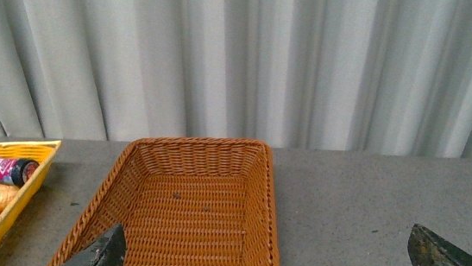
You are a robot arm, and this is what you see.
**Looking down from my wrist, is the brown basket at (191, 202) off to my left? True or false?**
true

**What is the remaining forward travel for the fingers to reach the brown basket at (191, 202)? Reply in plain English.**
In the pointing direction, the distance still to close between the jaws and the brown basket at (191, 202) is 0.355 m.

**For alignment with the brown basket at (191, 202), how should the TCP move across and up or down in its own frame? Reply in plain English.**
The sideways and vertical offset from the gripper's axis to the brown basket at (191, 202) is 0.072 m to the left and 0.265 m down.

